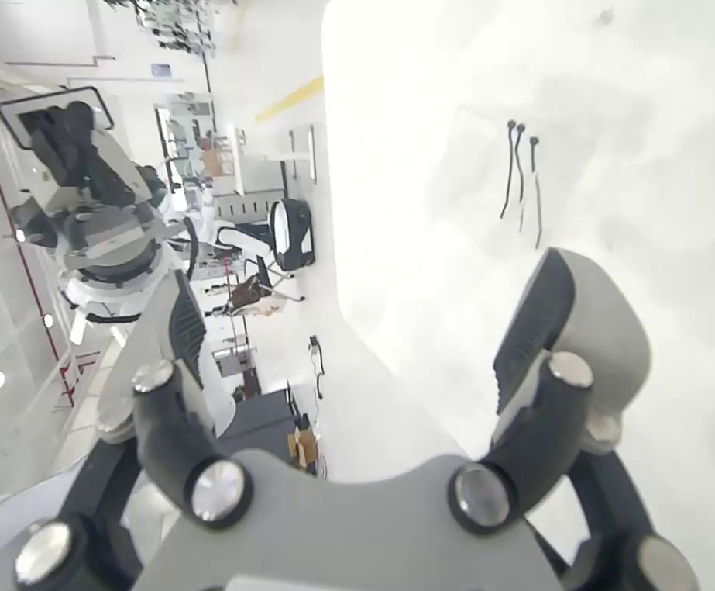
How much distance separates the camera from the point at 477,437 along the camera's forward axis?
1.297ft

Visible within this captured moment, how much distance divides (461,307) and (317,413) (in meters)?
4.246

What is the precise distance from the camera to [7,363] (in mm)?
6710

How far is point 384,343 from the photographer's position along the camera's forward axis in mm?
576

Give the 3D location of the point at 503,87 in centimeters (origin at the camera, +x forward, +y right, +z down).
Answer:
(26.1, 11.9, -17.1)

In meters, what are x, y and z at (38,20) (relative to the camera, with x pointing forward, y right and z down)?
(5.349, -5.601, -4.823)

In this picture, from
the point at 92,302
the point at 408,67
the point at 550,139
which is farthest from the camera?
the point at 408,67

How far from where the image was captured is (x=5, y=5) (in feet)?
16.822

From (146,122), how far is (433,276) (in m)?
8.616

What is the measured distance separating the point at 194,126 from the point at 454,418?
8.147 m

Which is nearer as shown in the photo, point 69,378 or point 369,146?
point 369,146

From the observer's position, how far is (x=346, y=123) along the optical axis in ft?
1.771

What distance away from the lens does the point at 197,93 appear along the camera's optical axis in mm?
6695

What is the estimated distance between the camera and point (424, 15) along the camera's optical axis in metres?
0.321

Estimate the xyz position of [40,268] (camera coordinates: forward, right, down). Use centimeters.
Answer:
(708.0, -658.4, -61.0)

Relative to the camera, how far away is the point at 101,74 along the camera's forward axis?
19.822 ft

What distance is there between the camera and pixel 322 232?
299.6 centimetres

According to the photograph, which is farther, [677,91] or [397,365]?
[397,365]

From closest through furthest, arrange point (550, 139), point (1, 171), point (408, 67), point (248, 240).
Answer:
point (550, 139)
point (408, 67)
point (248, 240)
point (1, 171)

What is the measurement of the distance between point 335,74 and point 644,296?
53.9 cm

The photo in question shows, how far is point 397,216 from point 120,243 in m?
0.320

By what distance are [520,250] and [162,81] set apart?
8.578 metres
